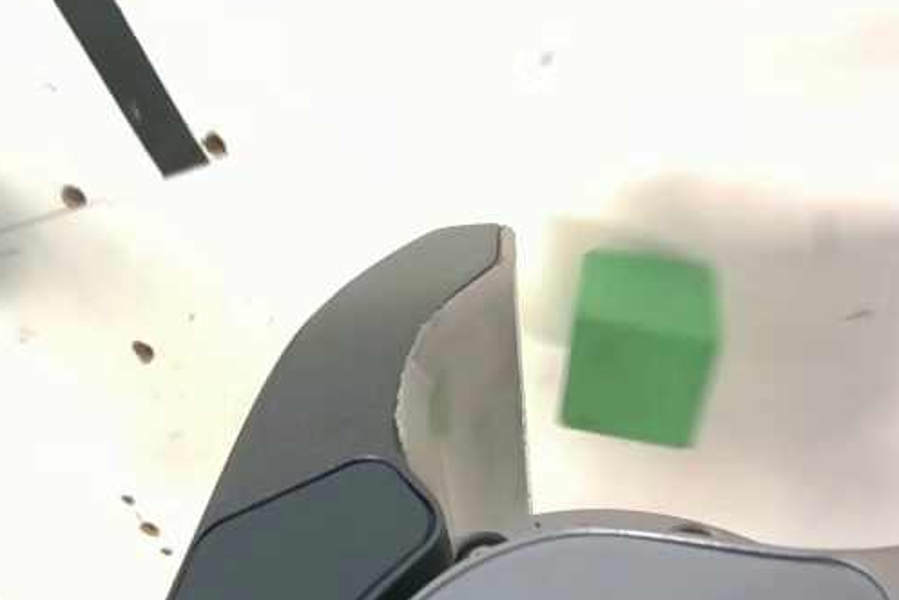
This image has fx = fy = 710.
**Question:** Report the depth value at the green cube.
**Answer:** Its depth is about 19.2 cm.

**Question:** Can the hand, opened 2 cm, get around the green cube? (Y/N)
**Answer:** N

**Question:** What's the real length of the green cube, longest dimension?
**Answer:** Approximately 5.6 cm.

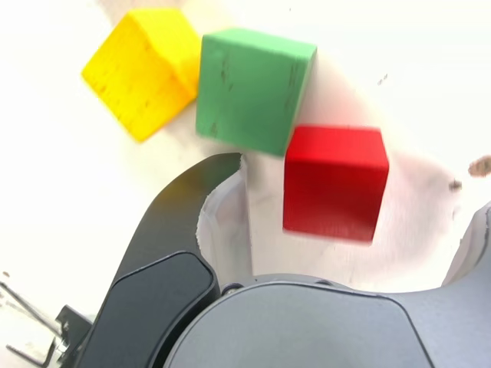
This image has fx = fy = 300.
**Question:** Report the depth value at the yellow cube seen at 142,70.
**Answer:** Its depth is about 12.0 cm.

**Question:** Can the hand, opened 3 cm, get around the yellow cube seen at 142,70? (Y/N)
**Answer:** N

